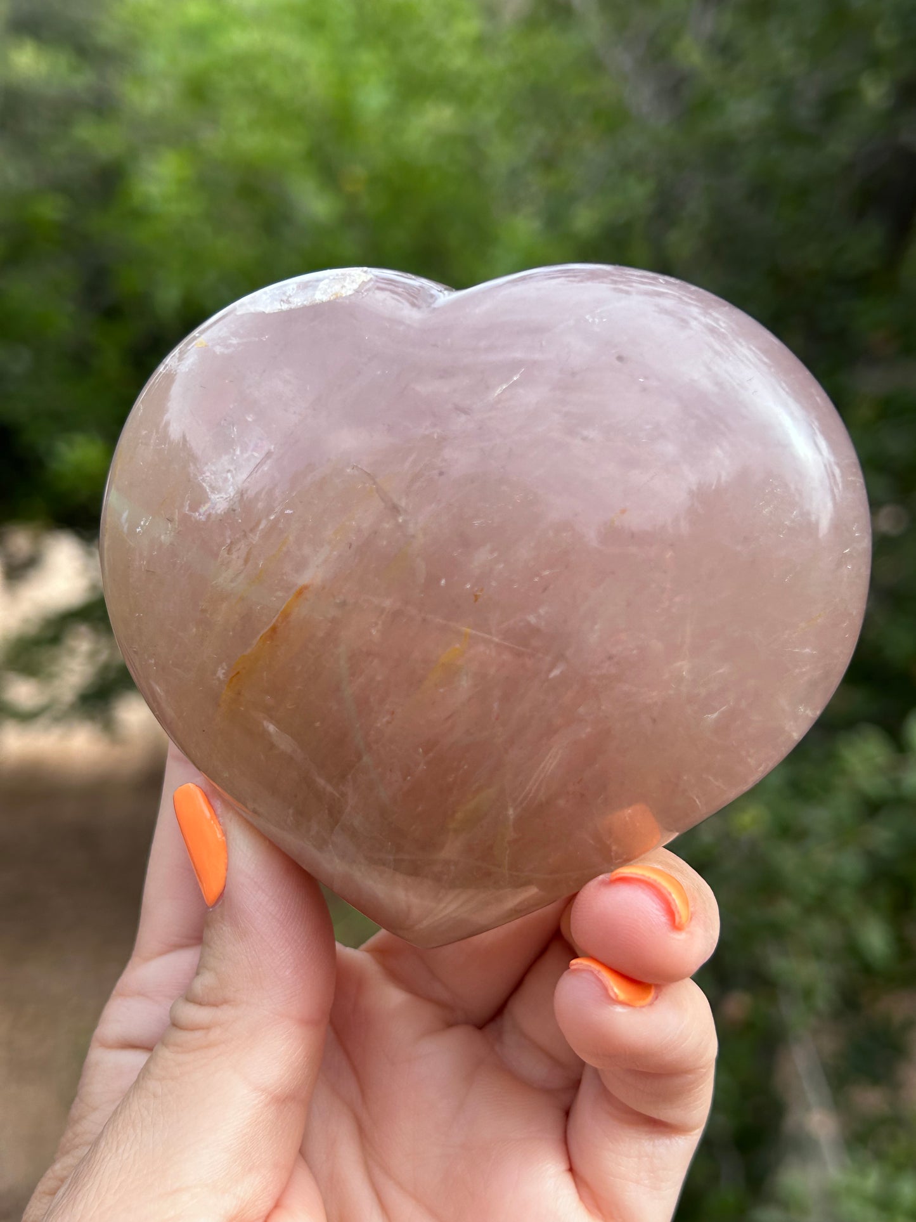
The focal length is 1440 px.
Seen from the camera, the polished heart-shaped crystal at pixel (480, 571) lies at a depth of 0.21 metres.
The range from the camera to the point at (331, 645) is 0.21 metres.
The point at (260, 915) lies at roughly 0.23 metres from the camera.
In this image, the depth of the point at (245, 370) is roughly 0.22 metres.
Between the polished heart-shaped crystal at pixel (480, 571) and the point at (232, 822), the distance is 0.07 metres.
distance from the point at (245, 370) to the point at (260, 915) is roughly 0.09 metres
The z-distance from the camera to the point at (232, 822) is 0.24 metres.
